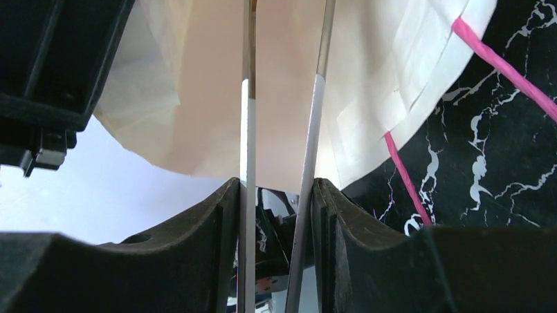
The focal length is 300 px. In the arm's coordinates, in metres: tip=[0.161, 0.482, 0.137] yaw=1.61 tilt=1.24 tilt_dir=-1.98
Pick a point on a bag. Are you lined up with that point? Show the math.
Bag: at (165, 126)
Spot straight below the gripper: (451, 148)
Error right in the image ≈ -0.073 m
Error up in the image ≈ 0.011 m
Image right, in the arm's axes = (cos(yaw), sin(yaw)) = (cos(1.61), sin(1.61)) = (-0.039, 0.999)
Image up, in the arm's axes = (-sin(yaw), cos(yaw)) = (-0.999, -0.039)
Move = error right × image right + error up × image up = -0.073 × (-0.039, 0.999) + 0.011 × (-0.999, -0.039) = (-0.008, -0.073) m
New position = tip + move = (0.161, 0.482) + (-0.008, -0.073) = (0.153, 0.409) m
Distance to move = √((-0.008)² + (-0.073)²) = 0.073 m
Lined up (within 0.02 m)? 0.073 ≥ 0.02, so no
